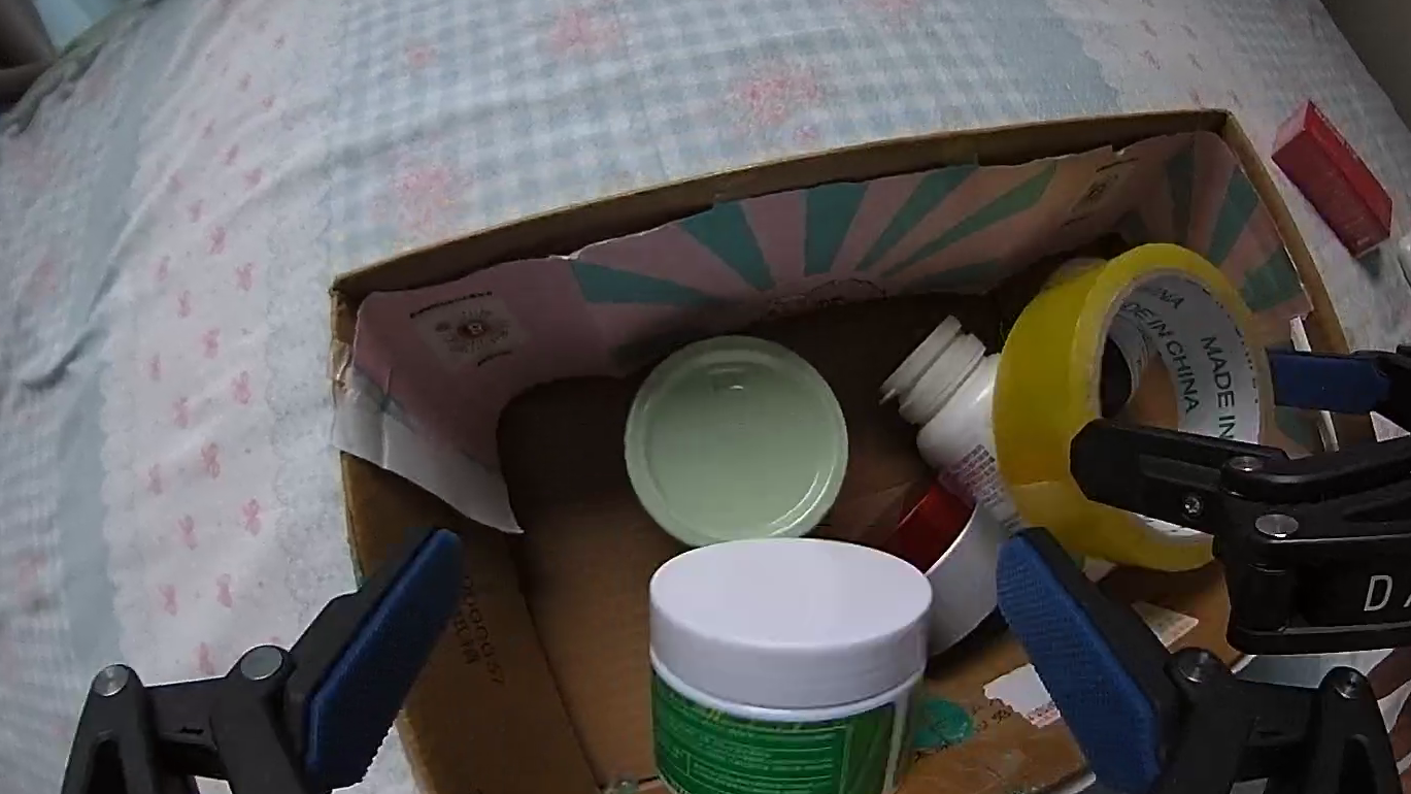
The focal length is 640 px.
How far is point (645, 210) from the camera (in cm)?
15.7
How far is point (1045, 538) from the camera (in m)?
0.102
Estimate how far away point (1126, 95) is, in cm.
30.0
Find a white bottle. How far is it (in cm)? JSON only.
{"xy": [941, 386], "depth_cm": 20.4}
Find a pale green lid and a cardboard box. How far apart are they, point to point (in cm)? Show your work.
Pale green lid: at (735, 432), depth ≈ 19.3 cm
Cardboard box: at (524, 726), depth ≈ 15.7 cm
Offset in the image plane ≈ 10.7 cm
Depth offset = 19.3 - 15.7 = 3.6 cm
Total distance = √(offset in the image plane² + depth offset²) = √(10.7² + 3.6²) = 11.3 cm
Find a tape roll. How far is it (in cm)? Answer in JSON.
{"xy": [1165, 297], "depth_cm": 16.6}
